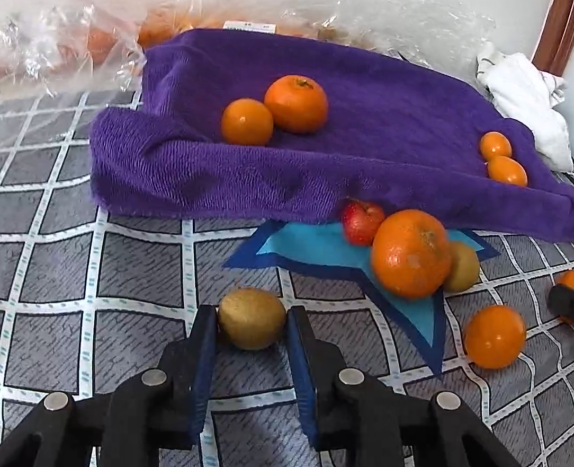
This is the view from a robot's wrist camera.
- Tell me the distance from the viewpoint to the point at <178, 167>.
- Around 0.131 meters.
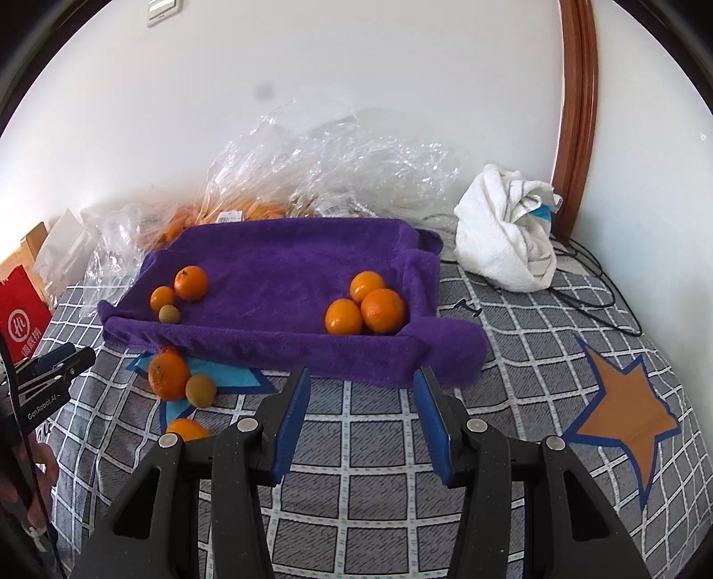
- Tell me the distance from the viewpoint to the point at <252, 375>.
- Around 0.214 meters.
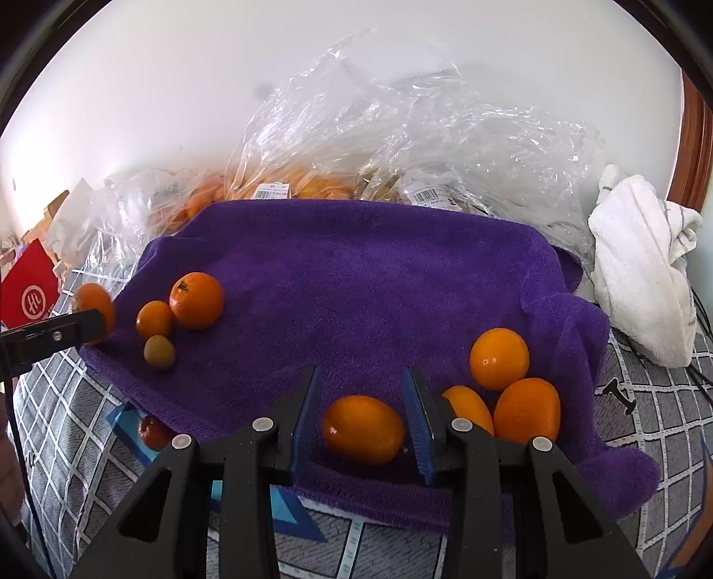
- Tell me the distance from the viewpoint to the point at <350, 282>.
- Around 0.204 meters.
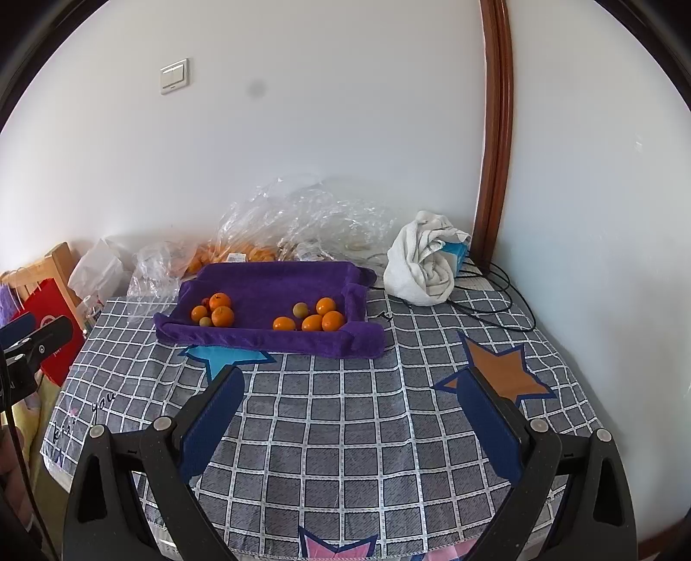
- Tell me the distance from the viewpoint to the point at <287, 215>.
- Around 0.609 meters.
